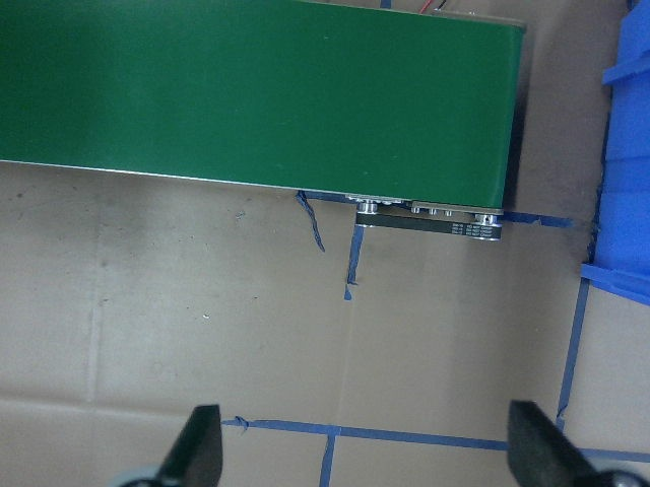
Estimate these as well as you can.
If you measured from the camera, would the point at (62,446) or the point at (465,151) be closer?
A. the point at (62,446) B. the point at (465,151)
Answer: B.
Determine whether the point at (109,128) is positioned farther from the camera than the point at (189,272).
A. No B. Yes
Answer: A.
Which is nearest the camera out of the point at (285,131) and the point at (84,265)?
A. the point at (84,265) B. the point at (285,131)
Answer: B.
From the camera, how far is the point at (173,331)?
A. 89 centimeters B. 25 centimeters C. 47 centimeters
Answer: C.
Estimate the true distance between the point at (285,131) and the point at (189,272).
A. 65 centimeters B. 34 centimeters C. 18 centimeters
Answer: C.
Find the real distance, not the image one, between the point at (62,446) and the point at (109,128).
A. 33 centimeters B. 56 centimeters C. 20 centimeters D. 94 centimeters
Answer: A.
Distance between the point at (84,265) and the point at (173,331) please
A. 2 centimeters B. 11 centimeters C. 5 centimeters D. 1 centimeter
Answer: B.
